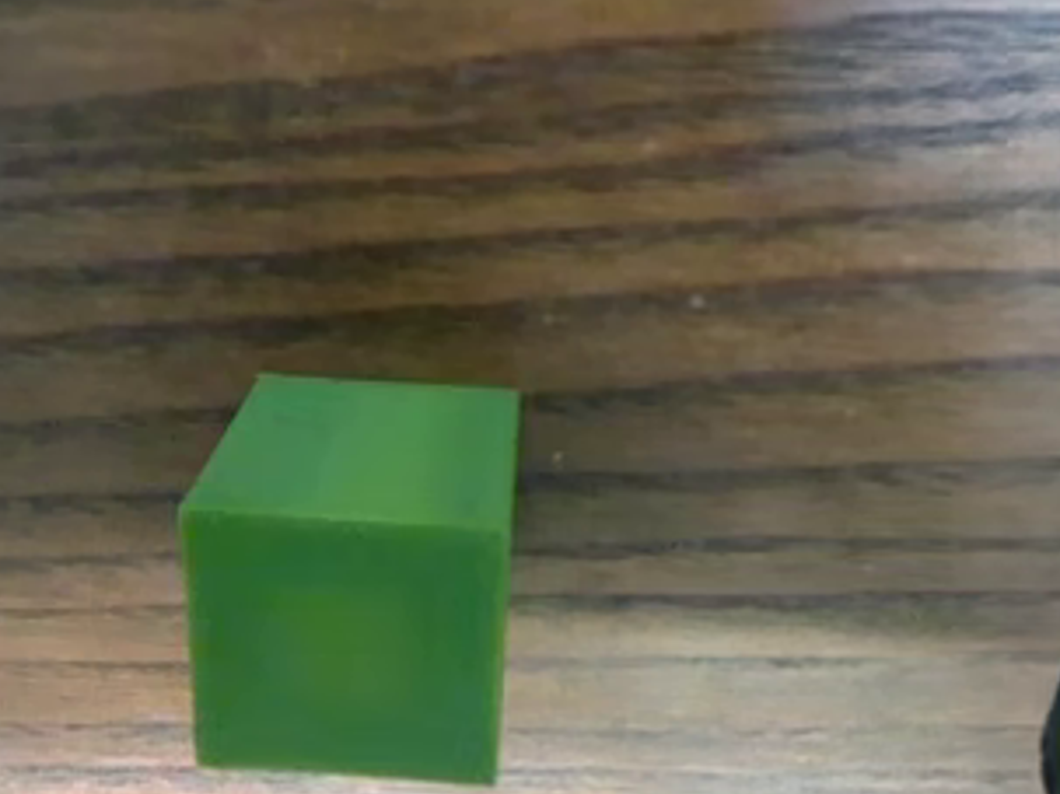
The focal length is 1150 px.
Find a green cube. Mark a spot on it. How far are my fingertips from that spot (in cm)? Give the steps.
Where the fingertips would meet: at (502, 700), depth ≈ 9.9 cm
Green cube: at (344, 522), depth ≈ 8.8 cm
Forward = object depth − fingertip depth = 8.8 − 9.9 = -1.1 cm
Right of the fingertips ≈ -1.2 cm
Down from the fingertips ≈ -1.7 cm
Total distance = √(forward² + right² + down²) = √((-1.1)² + (-1.2)² + (-1.7)²) = 2.4 cm
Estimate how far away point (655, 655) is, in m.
0.123
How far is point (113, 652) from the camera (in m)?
0.125
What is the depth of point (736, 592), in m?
0.119
